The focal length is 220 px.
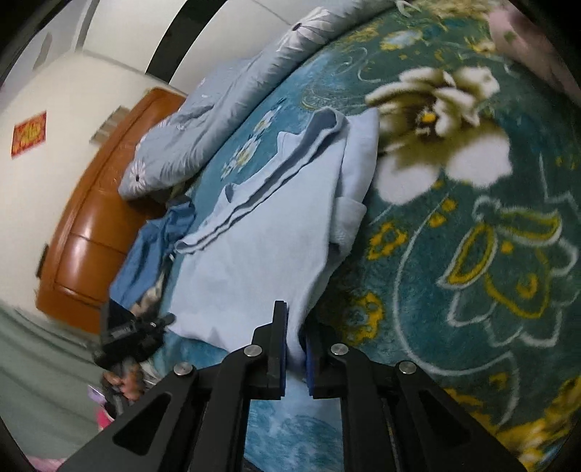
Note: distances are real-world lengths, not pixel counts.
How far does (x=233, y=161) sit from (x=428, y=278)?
1.582 ft

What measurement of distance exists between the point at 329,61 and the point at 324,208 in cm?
35.8

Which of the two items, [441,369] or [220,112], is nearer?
[441,369]

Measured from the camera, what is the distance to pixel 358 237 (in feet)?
0.465

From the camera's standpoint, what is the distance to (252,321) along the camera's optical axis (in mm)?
176

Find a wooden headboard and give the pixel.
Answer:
[91, 232]

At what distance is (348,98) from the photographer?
20.9 centimetres

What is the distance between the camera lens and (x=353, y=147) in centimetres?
14.2

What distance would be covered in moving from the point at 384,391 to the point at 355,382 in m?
0.016

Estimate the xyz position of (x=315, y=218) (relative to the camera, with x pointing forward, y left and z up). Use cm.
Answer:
(14.4, -1.7, 1.9)

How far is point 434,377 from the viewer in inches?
3.00

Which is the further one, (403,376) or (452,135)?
(452,135)

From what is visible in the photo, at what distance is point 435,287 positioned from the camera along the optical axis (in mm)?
93

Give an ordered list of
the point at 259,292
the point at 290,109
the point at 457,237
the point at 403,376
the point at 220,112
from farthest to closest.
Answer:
the point at 220,112 → the point at 290,109 → the point at 259,292 → the point at 457,237 → the point at 403,376

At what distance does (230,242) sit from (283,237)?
10.1 cm

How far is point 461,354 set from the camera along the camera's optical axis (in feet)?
0.232

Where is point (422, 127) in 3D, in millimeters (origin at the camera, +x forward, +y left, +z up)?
(121, -96, 86)

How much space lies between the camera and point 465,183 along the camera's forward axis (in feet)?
0.296
